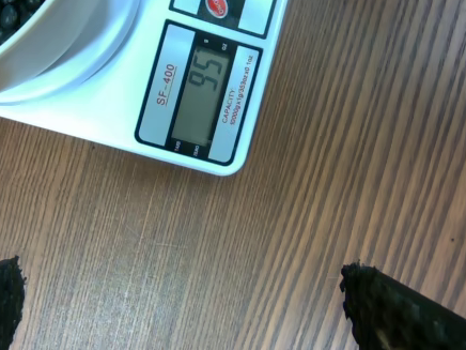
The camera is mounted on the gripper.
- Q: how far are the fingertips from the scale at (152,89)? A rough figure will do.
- about 117 millimetres
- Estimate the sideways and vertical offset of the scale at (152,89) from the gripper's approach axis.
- left by 21 millimetres, then up by 24 millimetres
